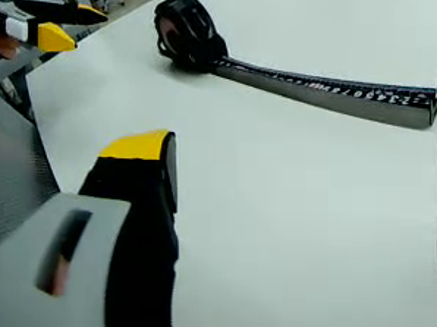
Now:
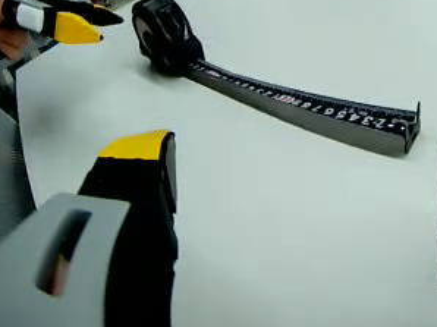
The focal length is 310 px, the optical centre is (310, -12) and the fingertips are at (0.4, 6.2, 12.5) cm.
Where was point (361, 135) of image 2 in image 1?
[387, 112]
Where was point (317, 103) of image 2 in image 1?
[345, 87]
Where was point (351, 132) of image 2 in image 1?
[377, 110]
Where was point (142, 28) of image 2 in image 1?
[167, 28]
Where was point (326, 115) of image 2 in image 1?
[355, 97]
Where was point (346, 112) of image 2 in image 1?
[374, 93]
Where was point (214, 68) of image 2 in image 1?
[240, 63]
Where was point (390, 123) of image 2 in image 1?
[414, 100]
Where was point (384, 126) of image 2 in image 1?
[410, 103]
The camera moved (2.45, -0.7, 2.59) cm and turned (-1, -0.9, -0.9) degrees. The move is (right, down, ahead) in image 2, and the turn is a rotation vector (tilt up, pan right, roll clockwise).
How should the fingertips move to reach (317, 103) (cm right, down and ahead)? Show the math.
In image 1: (345, 87)
Lens distortion: small
Without the rotation = (345, 87) rotated by (1, 0.9, 0.9) degrees = (348, 82)
Parallax in x = 348 - 317 = 31 px
Pixels from centre = 348 - 310 = 38 px
Depth = (focal length * move right - pixels from centre * move ahead) / parallax = (310 * 2.45 - 38 * 2.59) / 31 = (759.5 - 98.42) / 31 = 661.08 / 31 = 21.3 cm
Right of the camera ~ 0.5 cm
Down from the camera ~ 8.3 cm
Offset = (right, down, depth) - fingertips = (0.5, 8.3, 21.3) - (0.4, 6.2, 12.5) = (0.1, 2.1, 8.8) cm
Between the fingers? no
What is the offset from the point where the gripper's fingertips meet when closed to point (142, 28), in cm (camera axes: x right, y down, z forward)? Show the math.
In image 1: (167, 28)
Lens distortion: too large to triangulate
Depth ~ 30.7 cm
Right of the camera ~ -18.6 cm
Down from the camera ~ 4.5 cm
Offset = (right, down, depth) - fingertips = (-18.6, 4.5, 30.7) - (0.4, 6.2, 12.5) = (-19.0, -1.7, 18.2) cm
Between the fingers? no
